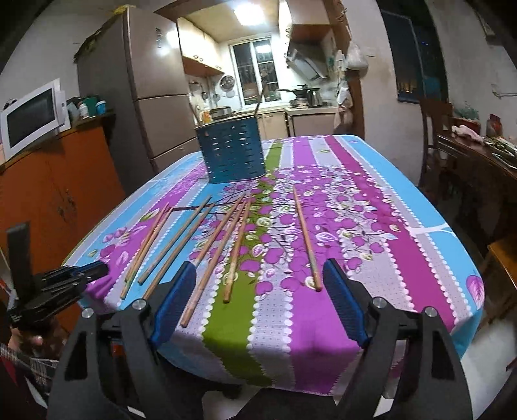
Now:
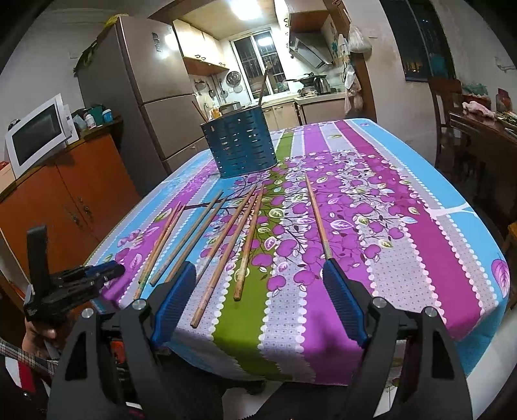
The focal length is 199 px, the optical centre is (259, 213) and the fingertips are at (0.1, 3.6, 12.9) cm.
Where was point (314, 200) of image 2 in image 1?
[300, 212]
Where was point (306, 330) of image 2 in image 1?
[292, 331]
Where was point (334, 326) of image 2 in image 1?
[320, 329]
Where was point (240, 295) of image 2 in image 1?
[229, 298]
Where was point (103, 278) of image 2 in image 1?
[87, 278]
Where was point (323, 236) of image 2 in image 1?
[308, 247]
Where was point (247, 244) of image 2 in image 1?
[236, 250]
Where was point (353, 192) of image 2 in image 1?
[338, 207]
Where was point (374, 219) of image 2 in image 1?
[357, 233]
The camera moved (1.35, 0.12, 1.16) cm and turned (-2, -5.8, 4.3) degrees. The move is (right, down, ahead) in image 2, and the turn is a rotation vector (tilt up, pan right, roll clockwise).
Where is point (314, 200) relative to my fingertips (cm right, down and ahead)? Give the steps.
In image 1: (300, 212)
Lens distortion: small
Corrected for the turn = (300, 212) rotated by (2, 5.8, -4.3) degrees = (321, 201)
Shift in x = 321 - 314 = 7 px, too small to triangulate
Depth by eye ≈ 27.2 cm
Right of the camera ≈ 7.7 cm
Down from the camera ≈ -1.9 cm
From the fingertips = (right, down, depth) - fingertips = (7.7, -1.9, 27.2) - (0.1, 3.6, 12.9) = (7.6, -5.5, 14.3) cm
Is that point where the fingertips would close? no
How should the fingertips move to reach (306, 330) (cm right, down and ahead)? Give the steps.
In image 1: (292, 331)
Lens distortion: large, but it mostly cancels out here
Corrected for the turn = (292, 331) rotated by (2, 5.8, -4.3) degrees = (321, 321)
Shift in x = 321 - 306 = 15 px
Pixels from centre = 321 - 259 = 62 px
Depth = (focal length * move right - pixels from centre * move ahead) / shift = (199 * 1.35 - 62 * 1.16) / 15 = (268.65 - 71.92) / 15 = 196.73 / 15 = 13.1 cm
Right of the camera ≈ 3.6 cm
Down from the camera ≈ 9.0 cm
From the fingertips = (right, down, depth) - fingertips = (3.6, 9.0, 13.1) - (0.1, 3.6, 12.9) = (3.5, 5.4, 0.2) cm
Is that point where the fingertips would close? no
